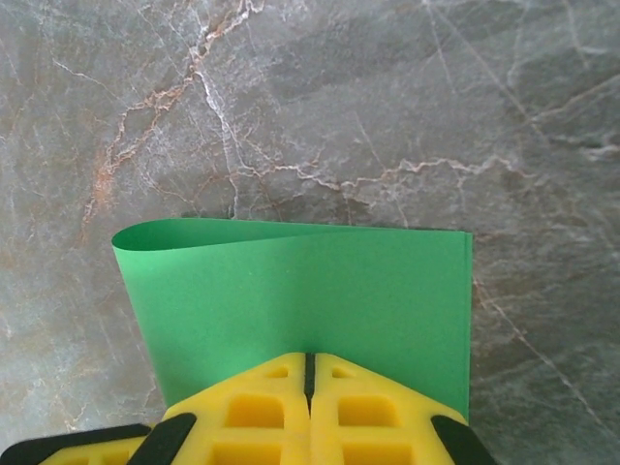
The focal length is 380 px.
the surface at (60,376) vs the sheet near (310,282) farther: surface at (60,376)
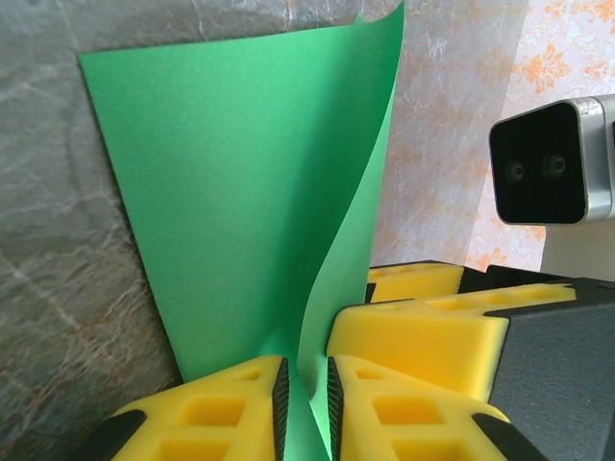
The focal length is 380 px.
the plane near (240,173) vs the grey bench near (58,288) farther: plane
